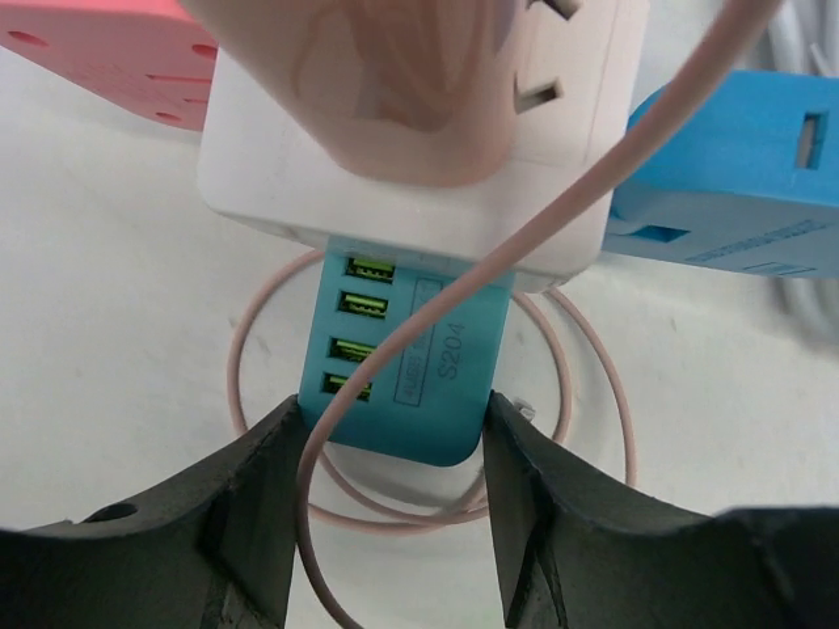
Taking the top-left corner as the origin, which would have the maximum y pixel coordinate, the teal plastic charger plug at (433, 354) or the white square socket block at (262, 171)? -> the teal plastic charger plug
If you listed the objects in the order a Hebrew reader scans a line, which comes first, the teal plastic charger plug at (433, 354) or the pink power strip at (92, 53)? -> the teal plastic charger plug
To help someone find the white square socket block at (262, 171), should I tell them to look right of the pink power strip at (92, 53) in the image? -> yes
To slide the teal plastic charger plug at (433, 354) away from the white square socket block at (262, 171), which way should I push it, right or left, from the camera's view? -> right
Would the pink power strip at (92, 53) have a smaller row number than the teal plastic charger plug at (433, 354) in an image array where row 0 is the top? -> yes
